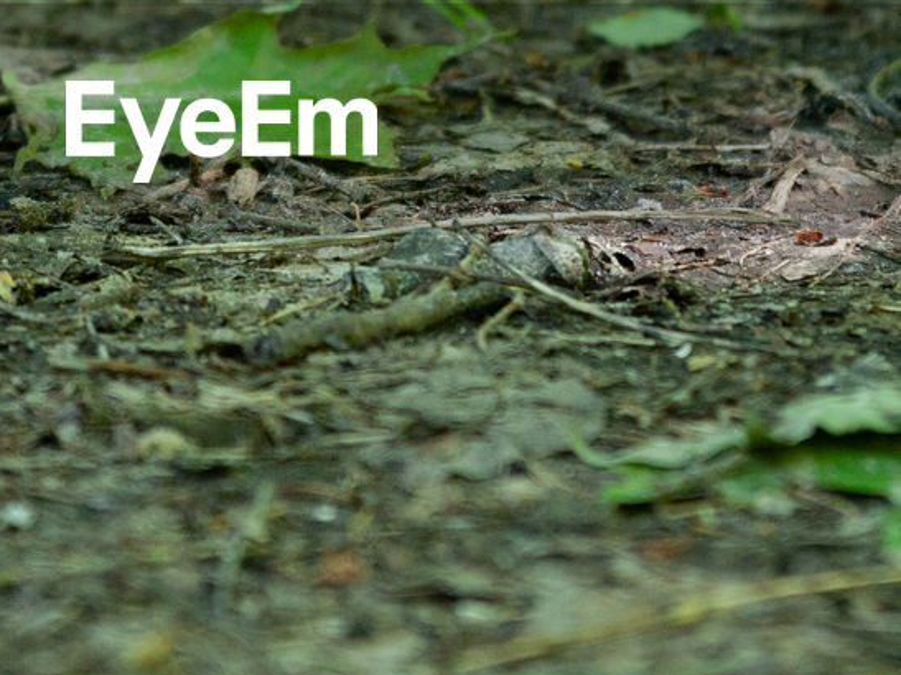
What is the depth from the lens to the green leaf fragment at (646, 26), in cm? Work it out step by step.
Opposite edges: (588, 32), (704, 23)
Physical span across the line of sight ≈ 2.3 cm
Span in the image = √((704 − 588)² + (32 − 23)²) = 116 px
Focal length ≈ 7060 px
Distance = focal length × physical span / span in the image = 7060 × 2.3 / 116 = 140.0 cm
